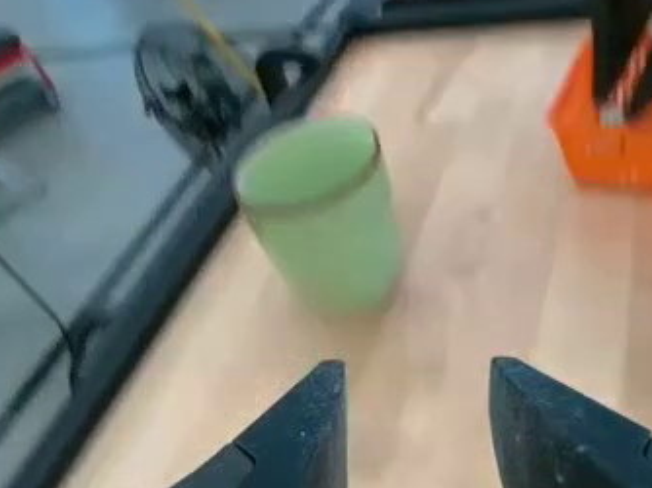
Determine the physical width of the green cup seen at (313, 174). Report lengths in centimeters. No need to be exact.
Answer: 8 cm
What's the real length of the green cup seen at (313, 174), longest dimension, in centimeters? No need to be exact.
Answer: 12 cm
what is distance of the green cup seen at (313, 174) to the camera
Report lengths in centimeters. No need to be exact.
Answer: 38 cm
